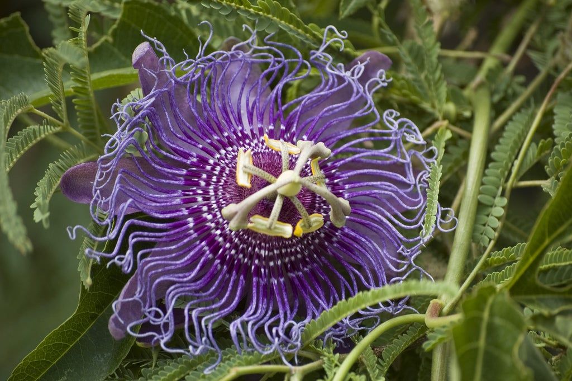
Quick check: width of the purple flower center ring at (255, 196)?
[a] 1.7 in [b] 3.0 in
b
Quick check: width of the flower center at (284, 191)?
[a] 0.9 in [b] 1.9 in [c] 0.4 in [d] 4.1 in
a
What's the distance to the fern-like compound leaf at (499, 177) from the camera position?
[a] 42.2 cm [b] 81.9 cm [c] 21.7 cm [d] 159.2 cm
c
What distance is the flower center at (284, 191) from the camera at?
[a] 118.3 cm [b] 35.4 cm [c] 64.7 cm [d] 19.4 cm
d
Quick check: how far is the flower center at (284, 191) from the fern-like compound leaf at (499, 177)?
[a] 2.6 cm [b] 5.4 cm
b
